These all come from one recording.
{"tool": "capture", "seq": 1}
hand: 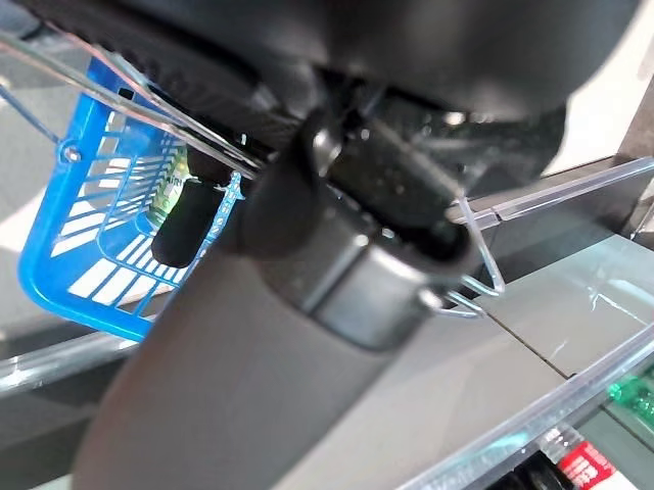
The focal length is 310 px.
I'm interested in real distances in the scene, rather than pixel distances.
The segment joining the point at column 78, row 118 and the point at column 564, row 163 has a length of 133.8 centimetres.
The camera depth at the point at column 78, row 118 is 19.3 centimetres.
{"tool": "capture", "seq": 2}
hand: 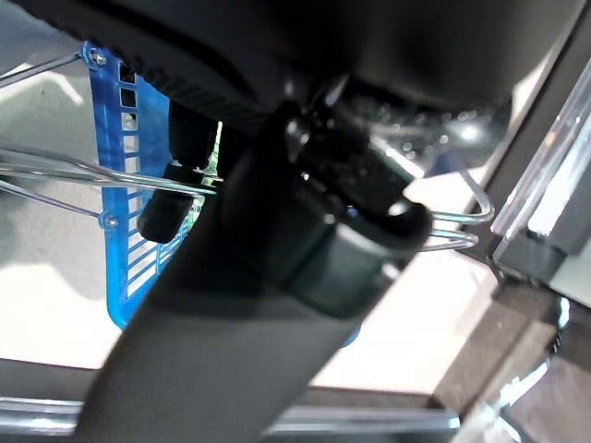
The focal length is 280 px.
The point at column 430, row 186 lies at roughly 76.4 centimetres from the camera.
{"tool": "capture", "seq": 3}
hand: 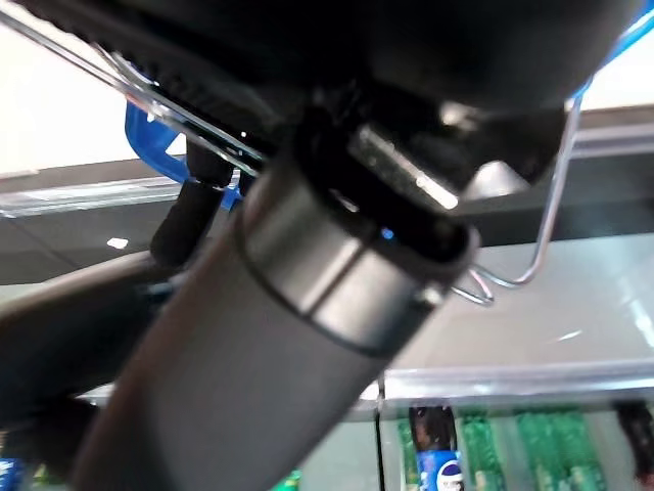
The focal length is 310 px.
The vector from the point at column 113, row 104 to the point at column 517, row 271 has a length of 100.1 centimetres.
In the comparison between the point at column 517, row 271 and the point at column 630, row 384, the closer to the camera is the point at column 630, row 384.
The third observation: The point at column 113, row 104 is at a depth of 63.7 centimetres.
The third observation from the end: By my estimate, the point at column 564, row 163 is 106.9 centimetres from the camera.
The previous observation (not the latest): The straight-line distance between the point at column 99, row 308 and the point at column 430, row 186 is 85.4 centimetres.
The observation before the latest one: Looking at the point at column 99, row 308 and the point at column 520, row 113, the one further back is the point at column 520, row 113.
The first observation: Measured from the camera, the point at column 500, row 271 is 97.5 centimetres away.
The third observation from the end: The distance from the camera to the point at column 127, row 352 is 53.9 centimetres.
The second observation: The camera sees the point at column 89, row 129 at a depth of 47.3 centimetres.
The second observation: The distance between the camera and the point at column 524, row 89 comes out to 75.9 centimetres.
